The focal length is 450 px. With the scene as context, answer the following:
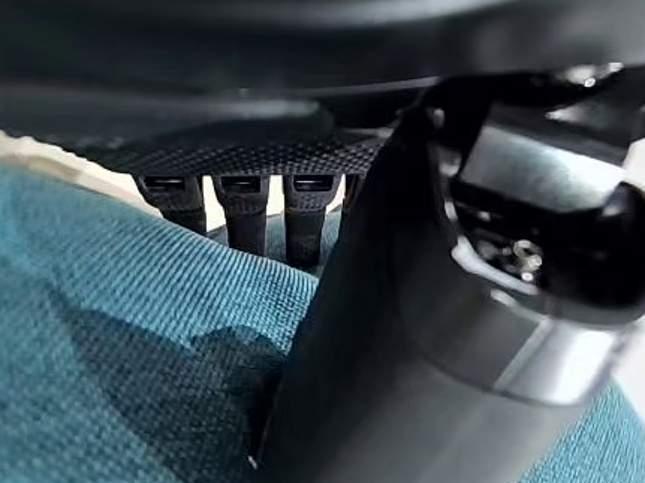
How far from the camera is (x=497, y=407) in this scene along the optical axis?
6.4 centimetres

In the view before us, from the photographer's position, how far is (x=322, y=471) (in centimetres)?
8.2

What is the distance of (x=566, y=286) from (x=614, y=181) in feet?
0.057

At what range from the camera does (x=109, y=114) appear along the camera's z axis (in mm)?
64

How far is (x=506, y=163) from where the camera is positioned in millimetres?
68

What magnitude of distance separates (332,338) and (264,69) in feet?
0.144

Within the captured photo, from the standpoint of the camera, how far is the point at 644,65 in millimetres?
66

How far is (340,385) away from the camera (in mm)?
75

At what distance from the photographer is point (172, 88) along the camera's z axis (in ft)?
0.190

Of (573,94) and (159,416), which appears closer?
(573,94)

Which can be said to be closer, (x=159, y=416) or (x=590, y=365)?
(x=590, y=365)

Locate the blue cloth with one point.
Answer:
(14, 416)

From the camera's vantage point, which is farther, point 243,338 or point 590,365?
point 243,338

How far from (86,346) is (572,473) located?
0.482ft

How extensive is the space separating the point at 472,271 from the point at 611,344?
0.021 metres

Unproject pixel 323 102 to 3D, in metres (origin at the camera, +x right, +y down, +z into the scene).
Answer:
(0.000, -0.021, 0.069)

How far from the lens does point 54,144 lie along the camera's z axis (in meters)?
0.078

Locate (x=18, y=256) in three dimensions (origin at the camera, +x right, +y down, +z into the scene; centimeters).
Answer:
(-7.0, 0.3, 10.0)
